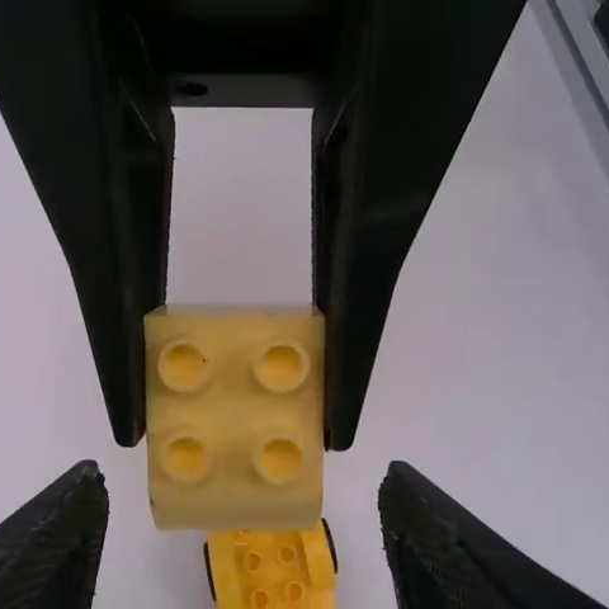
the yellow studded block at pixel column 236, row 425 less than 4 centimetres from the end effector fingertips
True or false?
true
